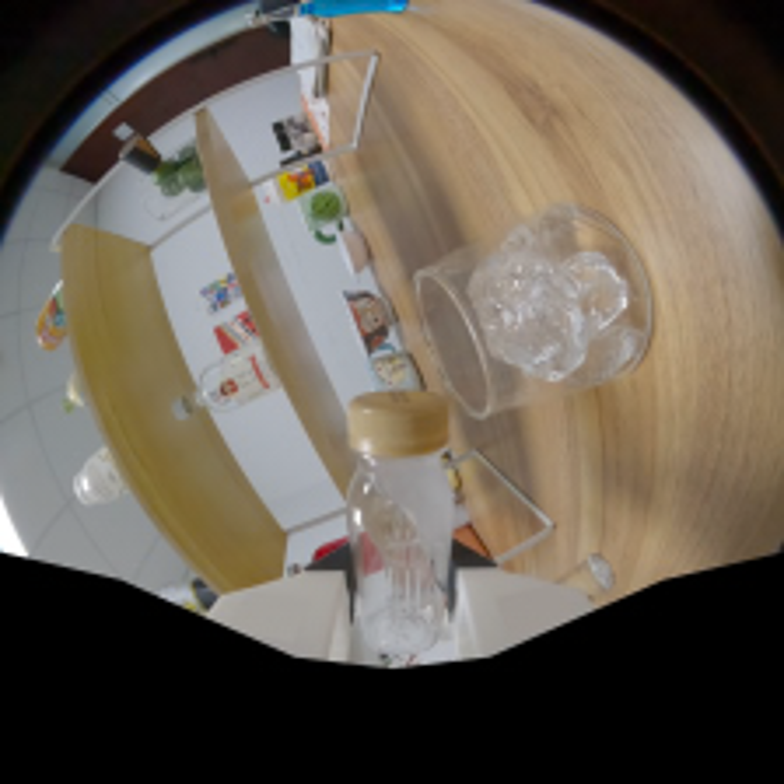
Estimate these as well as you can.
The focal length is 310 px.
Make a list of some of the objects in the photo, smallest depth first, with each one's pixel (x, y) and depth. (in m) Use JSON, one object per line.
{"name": "clear glass cup", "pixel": [547, 306], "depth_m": 0.088}
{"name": "clear bottle with label", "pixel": [239, 376], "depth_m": 0.184}
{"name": "yellow package", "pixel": [292, 183], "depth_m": 0.499}
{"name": "green mug", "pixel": [323, 208], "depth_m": 0.525}

